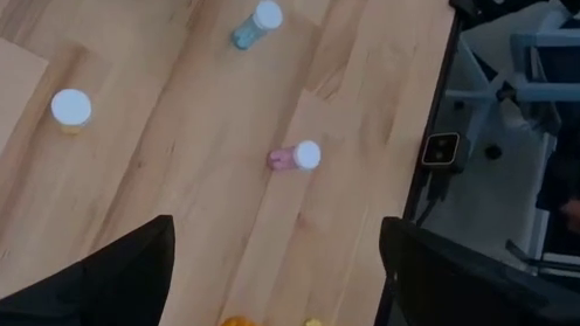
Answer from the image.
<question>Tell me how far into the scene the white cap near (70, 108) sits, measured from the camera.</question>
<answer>about 10.4 in</answer>
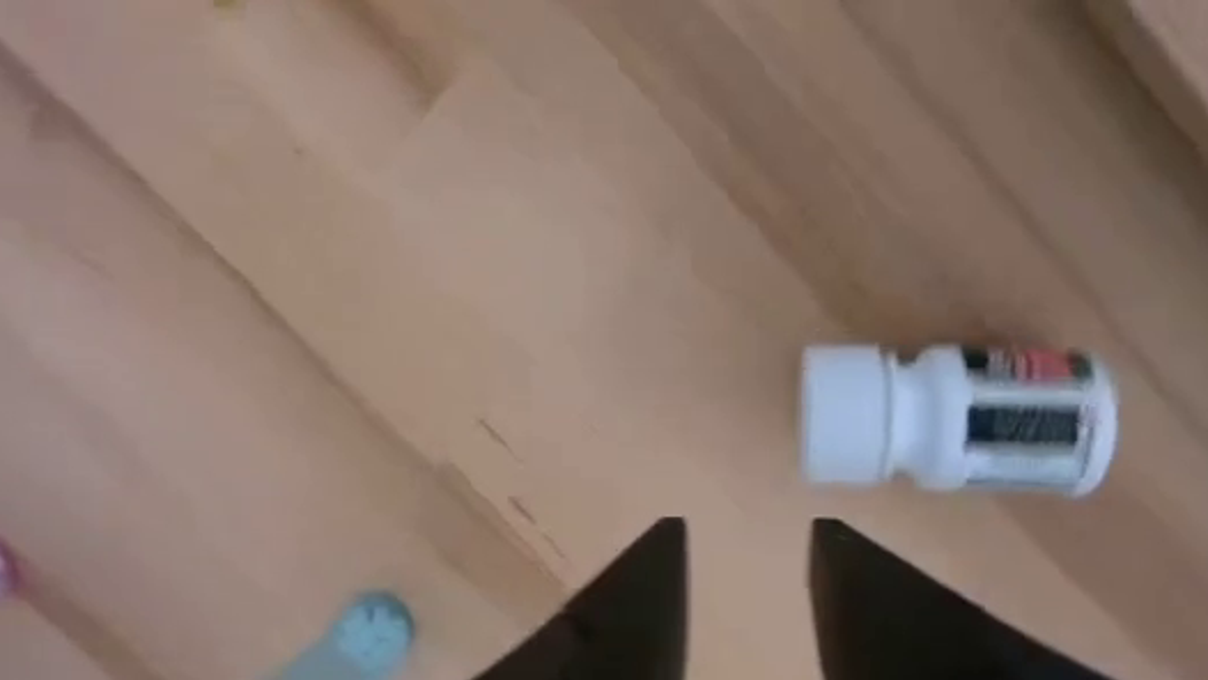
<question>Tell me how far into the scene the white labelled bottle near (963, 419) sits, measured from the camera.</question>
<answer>about 6.4 in</answer>
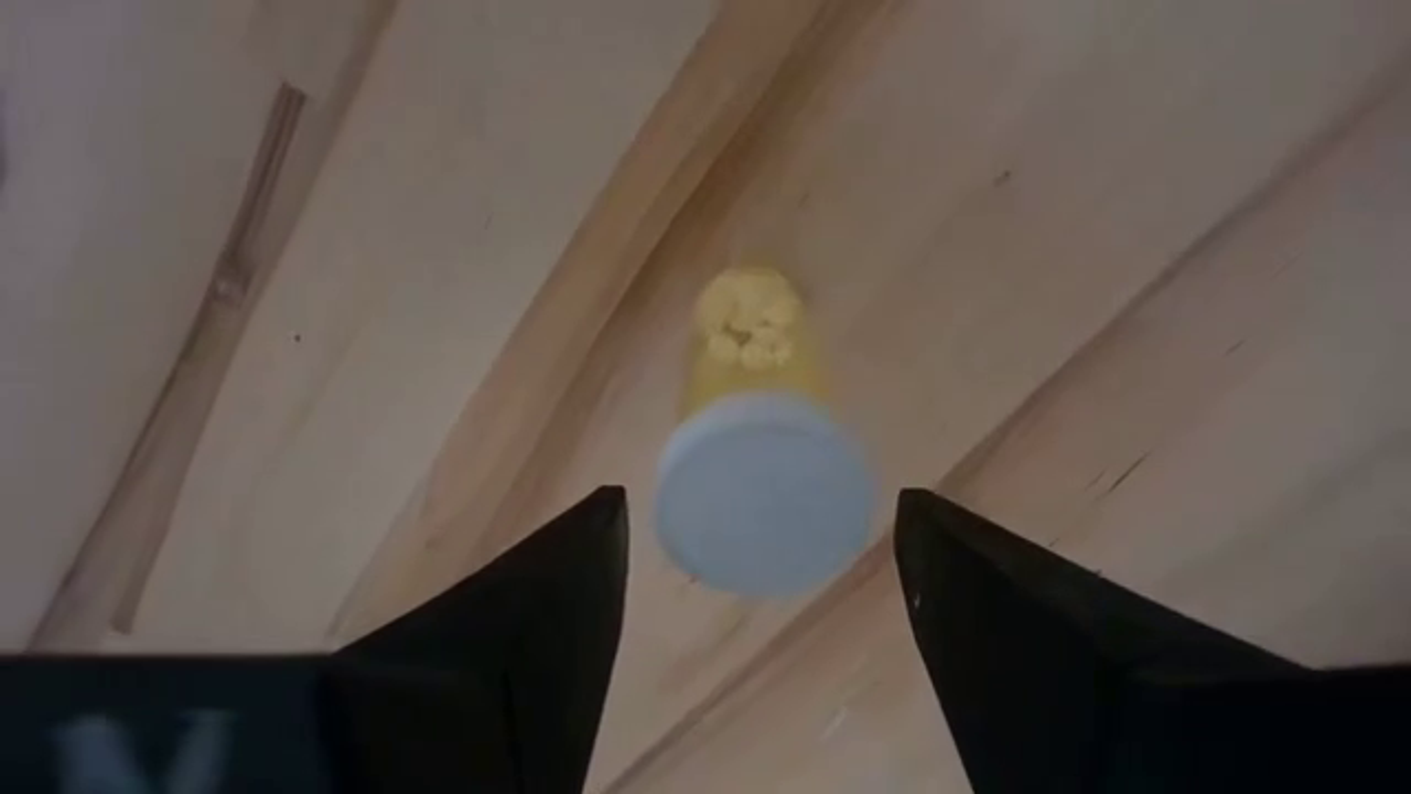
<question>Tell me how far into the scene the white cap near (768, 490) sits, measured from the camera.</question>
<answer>about 3.2 in</answer>
